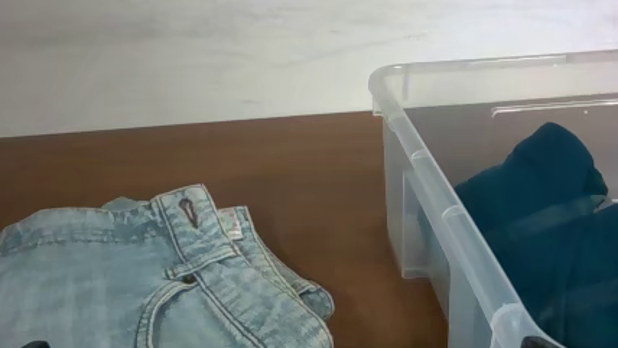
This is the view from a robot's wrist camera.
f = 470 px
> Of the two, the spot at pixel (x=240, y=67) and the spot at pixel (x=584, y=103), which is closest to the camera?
The closer one is the spot at pixel (x=584, y=103).
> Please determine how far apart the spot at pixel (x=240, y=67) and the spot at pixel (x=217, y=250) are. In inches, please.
Around 13 in, point to point.
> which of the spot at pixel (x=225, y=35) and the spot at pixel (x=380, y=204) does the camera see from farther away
Farther: the spot at pixel (x=225, y=35)
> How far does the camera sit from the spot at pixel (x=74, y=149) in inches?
I'd say 22 in.
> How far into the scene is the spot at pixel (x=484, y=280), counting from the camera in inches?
Somewhere near 6 in.
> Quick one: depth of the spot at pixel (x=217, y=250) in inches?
Looks like 13 in.
